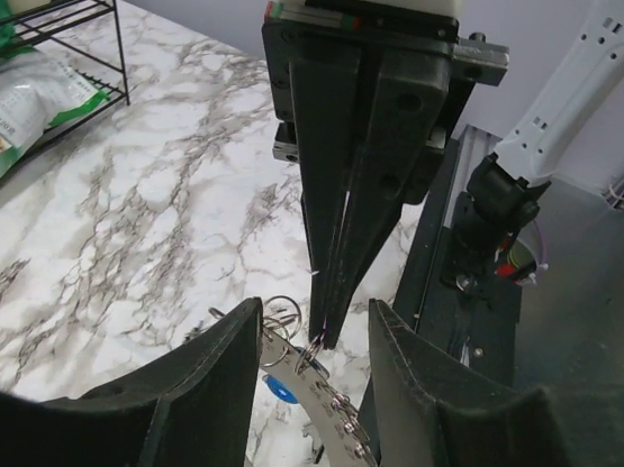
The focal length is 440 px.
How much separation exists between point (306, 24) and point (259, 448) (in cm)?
36.7

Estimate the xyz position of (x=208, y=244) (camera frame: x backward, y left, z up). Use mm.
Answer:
(-532, 123, -13)

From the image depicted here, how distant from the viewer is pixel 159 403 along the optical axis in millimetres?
64

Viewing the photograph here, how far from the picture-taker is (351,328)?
496mm

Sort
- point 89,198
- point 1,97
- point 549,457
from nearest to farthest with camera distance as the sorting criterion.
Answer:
point 549,457, point 1,97, point 89,198

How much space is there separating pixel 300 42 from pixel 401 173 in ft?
0.179

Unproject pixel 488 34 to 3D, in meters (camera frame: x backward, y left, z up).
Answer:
(-0.723, -0.291, 0.329)

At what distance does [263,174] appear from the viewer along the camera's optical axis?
633 mm

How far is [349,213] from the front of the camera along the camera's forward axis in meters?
0.167

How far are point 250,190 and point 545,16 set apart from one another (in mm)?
531

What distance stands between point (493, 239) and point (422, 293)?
0.420ft

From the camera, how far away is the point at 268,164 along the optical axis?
25.58 inches

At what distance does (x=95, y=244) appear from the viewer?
0.498m

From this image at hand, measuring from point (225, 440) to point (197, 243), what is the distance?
45.6 cm

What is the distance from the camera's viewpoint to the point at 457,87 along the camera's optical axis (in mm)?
162

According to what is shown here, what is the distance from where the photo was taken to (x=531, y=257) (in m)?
0.634

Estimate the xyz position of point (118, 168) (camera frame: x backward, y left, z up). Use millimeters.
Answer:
(-581, 249, 83)

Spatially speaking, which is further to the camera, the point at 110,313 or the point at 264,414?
the point at 110,313

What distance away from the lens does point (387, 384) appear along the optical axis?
8.6 cm

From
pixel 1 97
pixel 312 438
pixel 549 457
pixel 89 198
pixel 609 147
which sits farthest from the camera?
pixel 609 147

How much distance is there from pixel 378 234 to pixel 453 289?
1.416ft

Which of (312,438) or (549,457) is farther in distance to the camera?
(312,438)

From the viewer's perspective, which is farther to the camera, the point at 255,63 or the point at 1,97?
the point at 255,63
